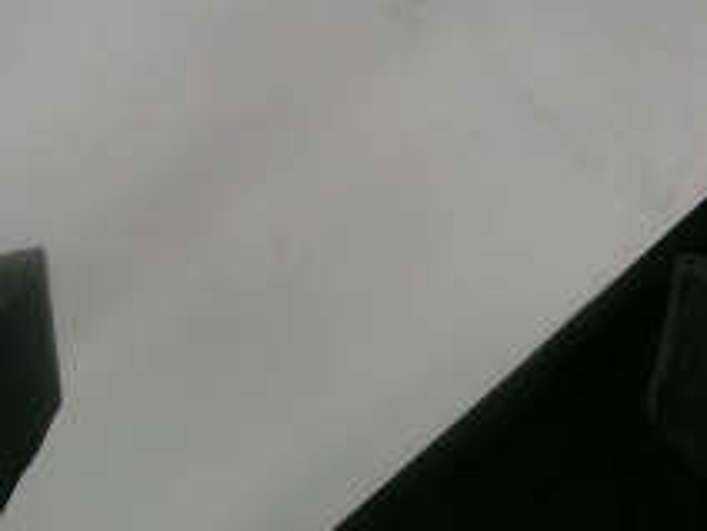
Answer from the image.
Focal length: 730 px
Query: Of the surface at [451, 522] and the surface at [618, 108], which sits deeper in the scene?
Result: surface at [451, 522]
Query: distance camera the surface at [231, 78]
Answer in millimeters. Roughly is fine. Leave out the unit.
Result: 218
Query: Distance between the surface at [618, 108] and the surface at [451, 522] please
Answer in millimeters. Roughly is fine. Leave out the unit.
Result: 221
